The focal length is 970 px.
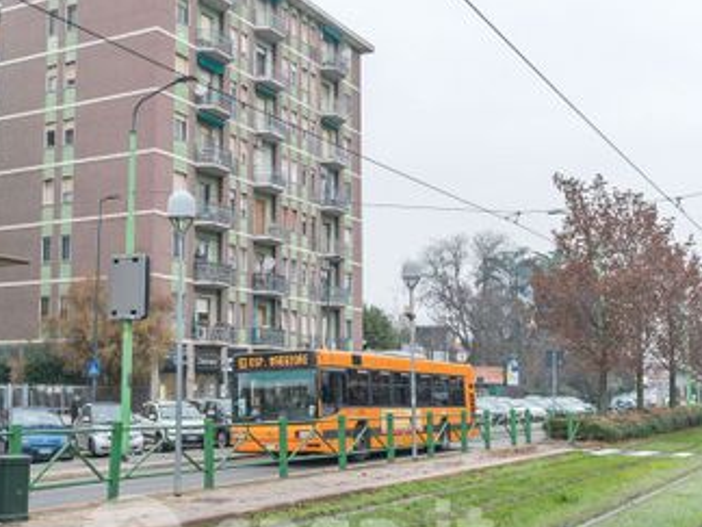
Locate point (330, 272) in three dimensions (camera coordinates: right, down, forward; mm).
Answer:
(-1492, 608, 67312)

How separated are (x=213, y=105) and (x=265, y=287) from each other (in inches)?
453

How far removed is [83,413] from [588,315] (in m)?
19.1

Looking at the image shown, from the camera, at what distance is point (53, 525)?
37.8ft

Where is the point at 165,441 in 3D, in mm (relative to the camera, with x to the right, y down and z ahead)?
(-3490, 3338, 17905)

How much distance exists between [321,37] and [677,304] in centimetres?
3530

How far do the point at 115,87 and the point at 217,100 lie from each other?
6015 mm

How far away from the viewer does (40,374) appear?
4721 centimetres

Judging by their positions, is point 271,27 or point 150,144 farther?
point 271,27

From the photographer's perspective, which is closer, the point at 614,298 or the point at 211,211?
the point at 614,298

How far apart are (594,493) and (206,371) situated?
130 ft

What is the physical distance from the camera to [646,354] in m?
41.1

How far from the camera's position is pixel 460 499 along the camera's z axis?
15.5m

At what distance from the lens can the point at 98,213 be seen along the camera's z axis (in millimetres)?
52539

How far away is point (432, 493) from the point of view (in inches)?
654

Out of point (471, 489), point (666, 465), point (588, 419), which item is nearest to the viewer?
point (471, 489)

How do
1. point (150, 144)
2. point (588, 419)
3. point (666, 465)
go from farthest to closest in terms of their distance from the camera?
point (150, 144) > point (588, 419) > point (666, 465)

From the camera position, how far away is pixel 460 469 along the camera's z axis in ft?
69.3

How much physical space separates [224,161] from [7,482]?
4509 cm

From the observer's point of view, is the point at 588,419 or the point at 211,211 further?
the point at 211,211

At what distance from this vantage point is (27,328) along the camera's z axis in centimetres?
5408

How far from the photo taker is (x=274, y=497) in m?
15.1

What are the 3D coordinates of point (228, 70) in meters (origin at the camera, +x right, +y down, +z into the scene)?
(-7.34, -11.47, 57.56)
